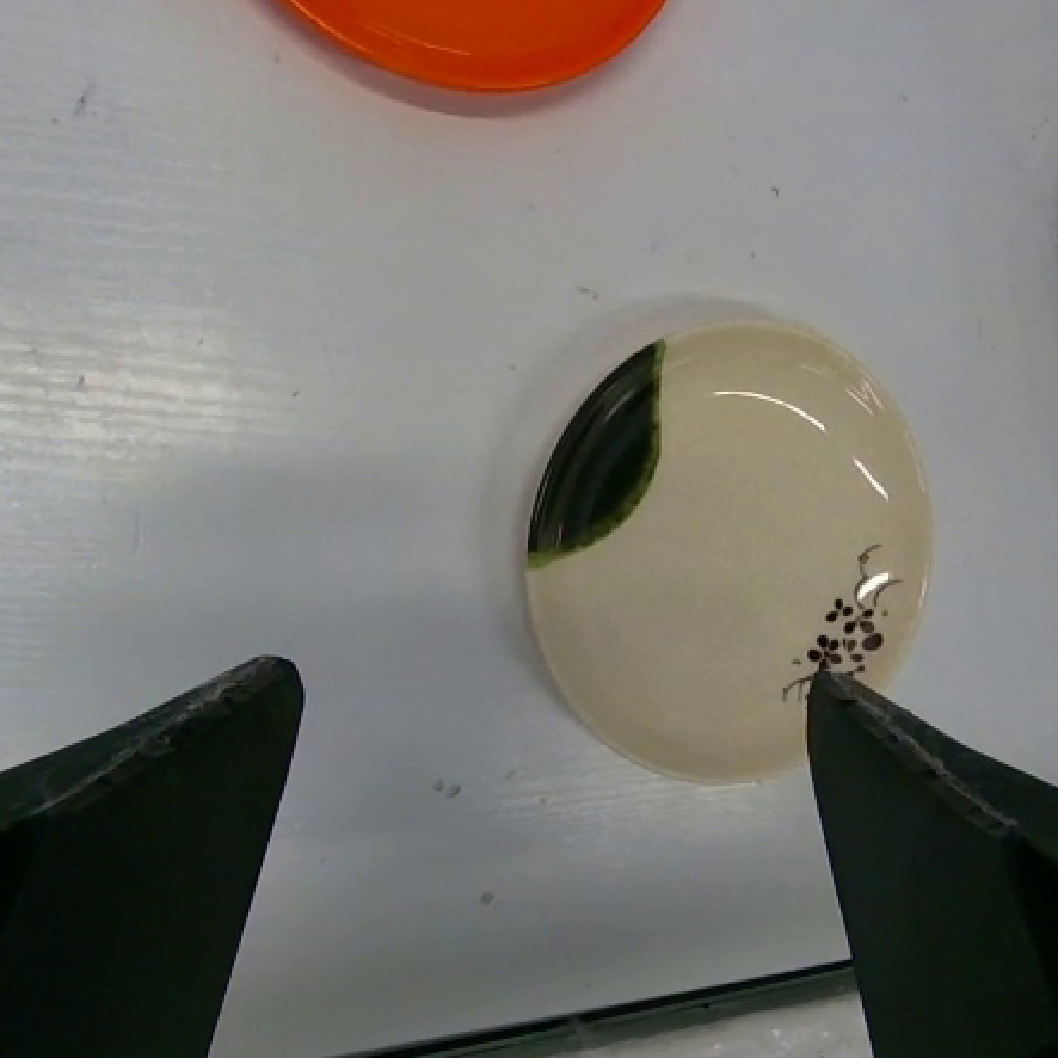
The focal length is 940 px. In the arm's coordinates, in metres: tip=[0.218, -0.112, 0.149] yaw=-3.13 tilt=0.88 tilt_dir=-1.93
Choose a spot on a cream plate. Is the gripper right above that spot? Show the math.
Cream plate: at (729, 550)
Spot straight below the gripper: (376, 602)
Offset right in the image ≈ 0.114 m
Offset up in the image ≈ 0.015 m
Image right, in the arm's axes = (cos(yaw), sin(yaw)) = (cos(-3.13), sin(-3.13)) = (-1.000, -0.012)
Image up, in the arm's axes = (-sin(yaw), cos(yaw)) = (0.012, -1.000)
Move = offset right · image right + offset up · image up = 0.114 · (-1.000, -0.012) + 0.015 · (0.012, -1.000) = (-0.114, -0.016) m
Goal = tip + move = (0.218, -0.112) + (-0.114, -0.016) = (0.104, -0.128) m
Distance to move = √((-0.114)² + (-0.016)²) = 0.115 m
Lined up (within 0.02 m)? 0.115 ≥ 0.02, so no
